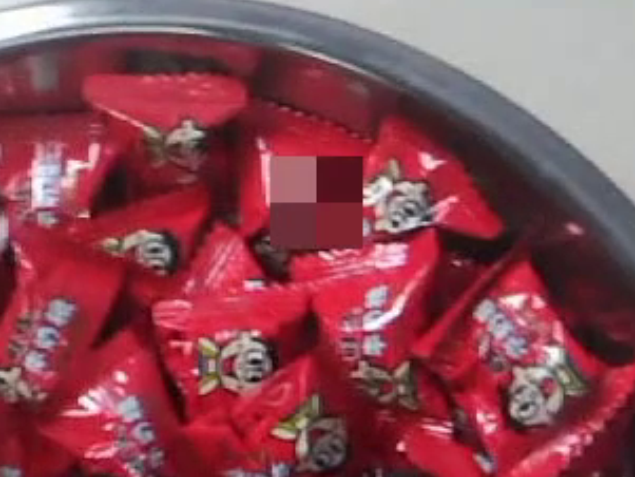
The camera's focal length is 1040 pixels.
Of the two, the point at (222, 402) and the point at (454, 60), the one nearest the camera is the point at (222, 402).
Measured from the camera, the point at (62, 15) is 194 millimetres away.
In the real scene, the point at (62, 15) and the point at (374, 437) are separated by 98 millimetres, point to point.
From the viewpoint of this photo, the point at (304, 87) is 198 millimetres away.
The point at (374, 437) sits 192 millimetres from the camera.
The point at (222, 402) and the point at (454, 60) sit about 91 millimetres from each other.
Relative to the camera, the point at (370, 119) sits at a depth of 198 millimetres.
